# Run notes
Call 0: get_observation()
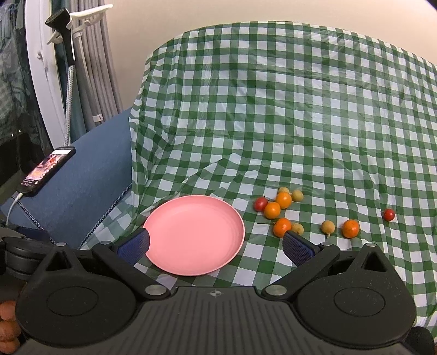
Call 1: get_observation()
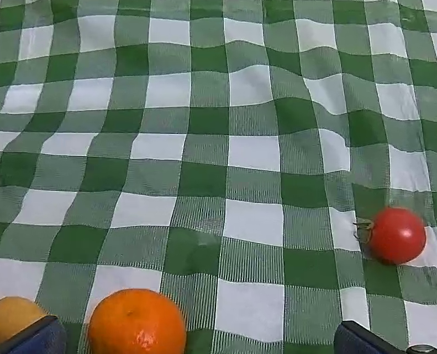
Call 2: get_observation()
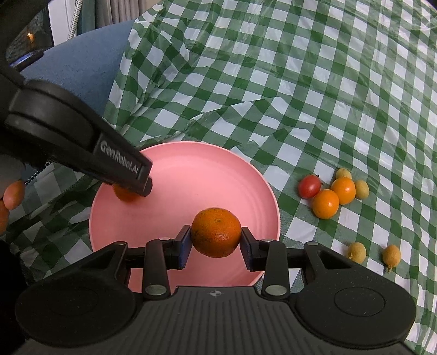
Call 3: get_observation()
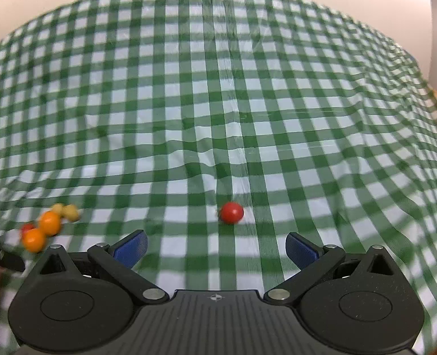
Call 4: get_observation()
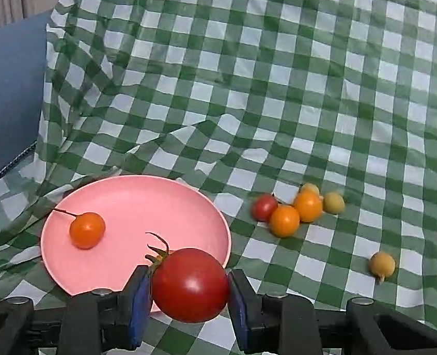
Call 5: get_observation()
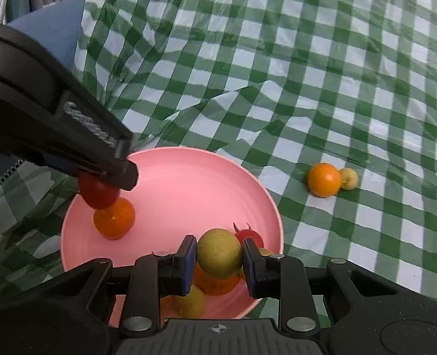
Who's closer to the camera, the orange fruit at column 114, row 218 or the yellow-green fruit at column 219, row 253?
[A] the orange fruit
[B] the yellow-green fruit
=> [B] the yellow-green fruit
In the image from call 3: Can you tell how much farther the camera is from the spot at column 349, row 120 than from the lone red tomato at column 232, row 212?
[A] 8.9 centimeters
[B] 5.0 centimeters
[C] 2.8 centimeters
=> [A] 8.9 centimeters
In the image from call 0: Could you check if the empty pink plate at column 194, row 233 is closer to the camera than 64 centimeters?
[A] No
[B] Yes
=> [B] Yes
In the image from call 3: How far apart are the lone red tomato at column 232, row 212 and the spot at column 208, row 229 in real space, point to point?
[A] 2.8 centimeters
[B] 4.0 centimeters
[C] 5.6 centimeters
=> [B] 4.0 centimeters
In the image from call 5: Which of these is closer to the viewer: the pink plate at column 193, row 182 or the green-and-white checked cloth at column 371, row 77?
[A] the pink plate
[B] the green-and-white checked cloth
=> [A] the pink plate
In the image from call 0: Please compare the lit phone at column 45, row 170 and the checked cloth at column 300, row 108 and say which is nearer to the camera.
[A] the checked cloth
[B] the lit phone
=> [B] the lit phone
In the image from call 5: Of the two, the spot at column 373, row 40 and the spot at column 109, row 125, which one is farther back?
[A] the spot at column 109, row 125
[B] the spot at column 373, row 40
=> [B] the spot at column 373, row 40
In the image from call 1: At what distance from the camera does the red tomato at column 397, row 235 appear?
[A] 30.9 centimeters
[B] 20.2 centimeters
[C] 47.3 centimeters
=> [B] 20.2 centimeters
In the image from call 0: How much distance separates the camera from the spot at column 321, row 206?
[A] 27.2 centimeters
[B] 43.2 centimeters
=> [B] 43.2 centimeters
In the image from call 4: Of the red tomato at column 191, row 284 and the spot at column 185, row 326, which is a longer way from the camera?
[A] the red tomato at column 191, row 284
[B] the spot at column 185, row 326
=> [B] the spot at column 185, row 326
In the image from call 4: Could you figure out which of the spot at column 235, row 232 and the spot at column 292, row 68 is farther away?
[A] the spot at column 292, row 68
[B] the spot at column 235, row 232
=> [A] the spot at column 292, row 68
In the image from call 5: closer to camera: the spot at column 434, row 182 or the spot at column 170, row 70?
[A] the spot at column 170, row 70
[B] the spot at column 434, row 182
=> [B] the spot at column 434, row 182
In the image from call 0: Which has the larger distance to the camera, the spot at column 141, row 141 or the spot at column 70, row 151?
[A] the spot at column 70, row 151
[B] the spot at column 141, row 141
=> [B] the spot at column 141, row 141
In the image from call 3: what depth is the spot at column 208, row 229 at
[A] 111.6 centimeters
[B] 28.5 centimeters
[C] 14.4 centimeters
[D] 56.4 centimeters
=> [B] 28.5 centimeters
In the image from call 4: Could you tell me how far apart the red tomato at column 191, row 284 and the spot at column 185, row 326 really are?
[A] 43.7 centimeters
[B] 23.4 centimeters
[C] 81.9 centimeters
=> [B] 23.4 centimeters
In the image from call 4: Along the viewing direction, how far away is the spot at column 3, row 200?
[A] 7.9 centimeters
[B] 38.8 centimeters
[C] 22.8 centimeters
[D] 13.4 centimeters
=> [B] 38.8 centimeters
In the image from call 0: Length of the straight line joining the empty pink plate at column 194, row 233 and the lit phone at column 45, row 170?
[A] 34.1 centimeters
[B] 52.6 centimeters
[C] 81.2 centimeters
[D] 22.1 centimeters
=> [A] 34.1 centimeters
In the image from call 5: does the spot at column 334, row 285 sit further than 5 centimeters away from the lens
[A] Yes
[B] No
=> [A] Yes
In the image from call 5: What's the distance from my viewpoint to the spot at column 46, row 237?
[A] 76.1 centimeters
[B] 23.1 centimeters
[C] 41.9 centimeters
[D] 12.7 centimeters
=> [B] 23.1 centimeters
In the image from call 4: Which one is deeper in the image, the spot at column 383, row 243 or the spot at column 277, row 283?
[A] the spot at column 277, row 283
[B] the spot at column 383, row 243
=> [B] the spot at column 383, row 243
